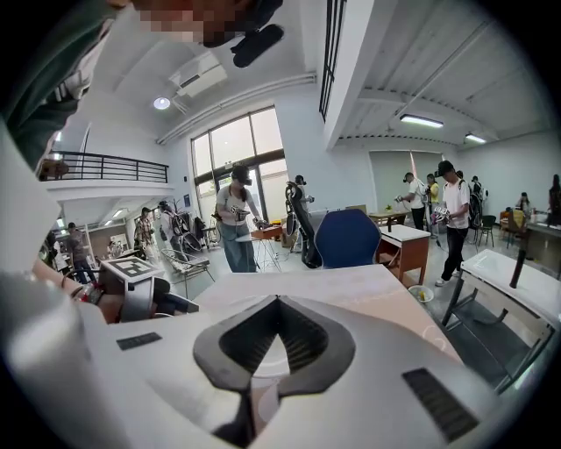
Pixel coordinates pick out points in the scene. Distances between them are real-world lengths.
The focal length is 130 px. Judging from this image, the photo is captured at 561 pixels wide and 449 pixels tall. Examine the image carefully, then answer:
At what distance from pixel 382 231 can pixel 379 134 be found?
3136mm

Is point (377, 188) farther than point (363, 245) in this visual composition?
Yes

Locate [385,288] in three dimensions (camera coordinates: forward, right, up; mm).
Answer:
(276, 274, -154)

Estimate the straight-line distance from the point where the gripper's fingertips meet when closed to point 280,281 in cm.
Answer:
34.2

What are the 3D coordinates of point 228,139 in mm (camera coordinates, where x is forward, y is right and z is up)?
(3797, -1756, 3019)

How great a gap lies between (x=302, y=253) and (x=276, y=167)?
10.767 ft

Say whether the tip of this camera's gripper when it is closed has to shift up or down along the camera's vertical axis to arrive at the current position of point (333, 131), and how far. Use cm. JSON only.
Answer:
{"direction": "up", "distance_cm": 202.1}

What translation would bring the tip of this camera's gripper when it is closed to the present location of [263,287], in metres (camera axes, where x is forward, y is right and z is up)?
(0.303, -0.049, -0.136)

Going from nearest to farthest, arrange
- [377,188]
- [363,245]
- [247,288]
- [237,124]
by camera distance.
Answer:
[247,288]
[363,245]
[377,188]
[237,124]

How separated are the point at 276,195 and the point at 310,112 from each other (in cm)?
265.8

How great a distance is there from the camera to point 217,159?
13.007 ft

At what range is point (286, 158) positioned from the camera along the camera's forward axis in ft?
11.361

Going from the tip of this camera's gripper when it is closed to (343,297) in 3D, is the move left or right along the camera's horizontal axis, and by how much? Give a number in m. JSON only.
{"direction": "right", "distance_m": 0.166}

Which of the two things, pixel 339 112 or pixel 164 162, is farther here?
pixel 164 162

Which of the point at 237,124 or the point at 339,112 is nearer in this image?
the point at 339,112

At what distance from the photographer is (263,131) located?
140.75 inches

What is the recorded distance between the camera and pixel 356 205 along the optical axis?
10.718 feet

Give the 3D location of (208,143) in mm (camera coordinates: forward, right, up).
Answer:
(3905, -2586, 3080)

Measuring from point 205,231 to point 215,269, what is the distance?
1.993 m

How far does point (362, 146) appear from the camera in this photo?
2.923 metres

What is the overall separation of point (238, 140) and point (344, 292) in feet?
15.924

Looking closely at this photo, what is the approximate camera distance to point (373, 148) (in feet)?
9.382

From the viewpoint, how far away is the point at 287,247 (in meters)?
3.036

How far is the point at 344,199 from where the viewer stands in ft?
10.847

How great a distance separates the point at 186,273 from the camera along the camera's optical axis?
107.2 centimetres

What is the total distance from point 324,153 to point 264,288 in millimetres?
3787

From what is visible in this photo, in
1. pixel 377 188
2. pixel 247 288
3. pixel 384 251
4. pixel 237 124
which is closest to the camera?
pixel 247 288
